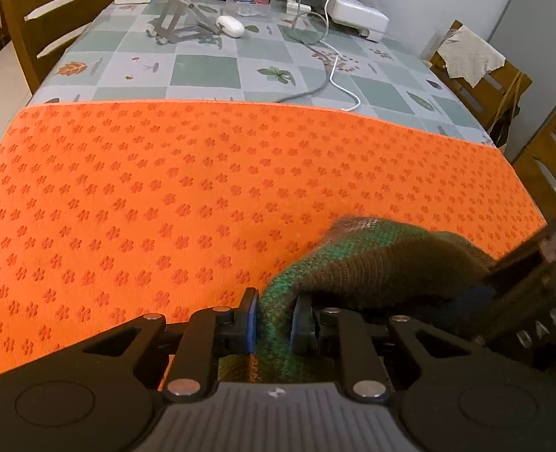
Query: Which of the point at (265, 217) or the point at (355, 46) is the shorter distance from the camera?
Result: the point at (265, 217)
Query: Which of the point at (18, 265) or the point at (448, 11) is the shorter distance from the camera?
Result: the point at (18, 265)
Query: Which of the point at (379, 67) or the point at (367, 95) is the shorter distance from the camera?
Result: the point at (367, 95)
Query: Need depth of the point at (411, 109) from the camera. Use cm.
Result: 48.1 centimeters
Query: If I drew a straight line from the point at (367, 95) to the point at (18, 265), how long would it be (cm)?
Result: 51.3 centimeters
